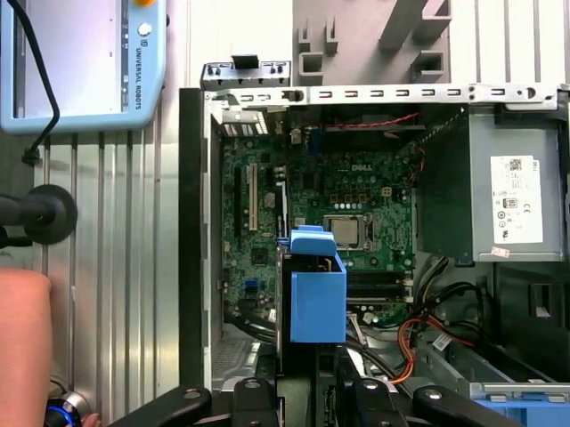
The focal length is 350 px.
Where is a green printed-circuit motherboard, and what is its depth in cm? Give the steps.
Pixel: (354, 195)
Edges: (223, 226), (411, 226)
Size in the image = 411 − 223 = 188 px
True size ≈ 24.2 cm
Depth = focal length × true size ÷ size in the image = 350 × 24.2 ÷ 188 = 45.1 cm
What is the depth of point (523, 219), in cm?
30.7
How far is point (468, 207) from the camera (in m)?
0.32
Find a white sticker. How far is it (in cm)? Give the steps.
Pixel: (515, 173)
Edges: (514, 155), (518, 242)
Size in the image = √((518 − 514)² + (242 − 155)²) = 87 px
True size ≈ 7.7 cm
Depth = focal length × true size ÷ size in the image = 350 × 7.7 ÷ 87 = 31.0 cm
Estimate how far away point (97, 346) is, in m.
0.48
